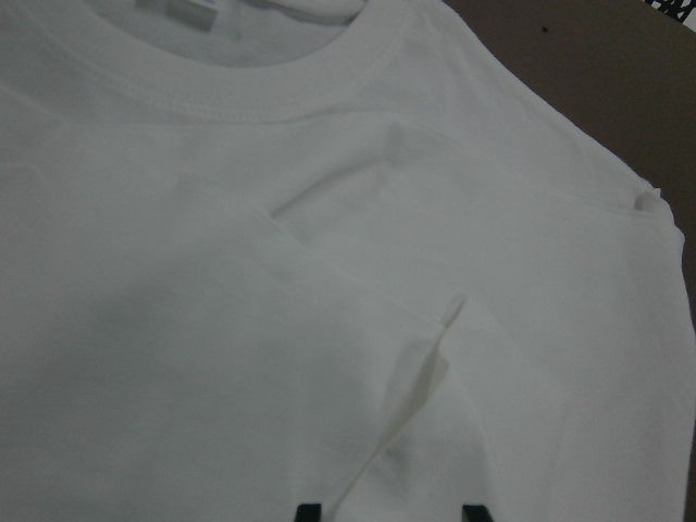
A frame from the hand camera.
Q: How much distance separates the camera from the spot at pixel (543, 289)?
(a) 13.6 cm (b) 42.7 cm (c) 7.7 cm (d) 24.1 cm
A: (d) 24.1 cm
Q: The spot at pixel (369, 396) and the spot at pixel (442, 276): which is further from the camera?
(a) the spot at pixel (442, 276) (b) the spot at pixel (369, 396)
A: (a) the spot at pixel (442, 276)
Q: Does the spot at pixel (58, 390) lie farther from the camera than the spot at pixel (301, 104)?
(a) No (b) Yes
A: (a) No
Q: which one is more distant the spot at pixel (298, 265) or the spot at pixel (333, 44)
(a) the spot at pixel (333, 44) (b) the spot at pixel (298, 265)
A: (a) the spot at pixel (333, 44)
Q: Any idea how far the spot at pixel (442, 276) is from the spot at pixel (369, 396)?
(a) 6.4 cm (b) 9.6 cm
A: (a) 6.4 cm
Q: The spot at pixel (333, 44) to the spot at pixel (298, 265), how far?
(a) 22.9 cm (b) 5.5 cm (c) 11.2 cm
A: (c) 11.2 cm
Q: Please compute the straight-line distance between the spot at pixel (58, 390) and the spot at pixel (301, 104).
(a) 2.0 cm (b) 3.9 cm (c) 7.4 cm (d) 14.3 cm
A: (d) 14.3 cm
